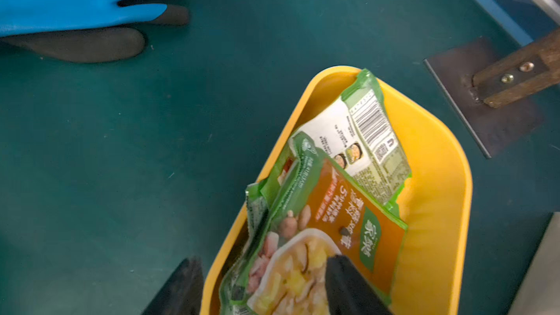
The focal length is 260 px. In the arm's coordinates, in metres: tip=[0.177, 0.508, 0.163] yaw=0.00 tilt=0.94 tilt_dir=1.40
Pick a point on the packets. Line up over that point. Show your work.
Packets: at (314, 225)
Going straight down, the gripper lands at: (231, 271)
Gap right in the picture ≈ 0.062 m
Gap up in the picture ≈ 0.028 m
Picture right, in the arm's axes = (cos(yaw), sin(yaw)) = (cos(0.00), sin(0.00)) = (1.000, 0.000)
Picture up, in the arm's axes = (-sin(yaw), cos(yaw)) = (0.000, 1.000)
Move = gap right × picture right + gap up × picture up = 0.062 × (1.000, 0.000) + 0.028 × (0.000, 1.000) = (0.062, 0.028) m
New position = tip + move = (0.177, 0.508) + (0.062, 0.028) = (0.239, 0.536) m
Length of the move = √(0.062² + 0.028²) = 0.068 m
Lined up already (within 0.02 m)? 0.068 ≥ 0.02, so no
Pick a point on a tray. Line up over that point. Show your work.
Tray: at (433, 213)
Going straight down, the gripper lands at: (231, 271)
Gap right in the picture ≈ 0.195 m
Gap up in the picture ≈ 0.045 m
Picture right, in the arm's axes = (cos(yaw), sin(yaw)) = (cos(0.00), sin(0.00)) = (1.000, 0.000)
Picture up, in the arm's axes = (-sin(yaw), cos(yaw)) = (0.000, 1.000)
Move = gap right × picture right + gap up × picture up = 0.195 × (1.000, 0.000) + 0.045 × (0.000, 1.000) = (0.195, 0.045) m
New position = tip + move = (0.177, 0.508) + (0.195, 0.045) = (0.372, 0.553) m
Length of the move = √(0.195² + 0.045²) = 0.200 m
Lined up already (within 0.02 m)? 0.200 ≥ 0.02, so no
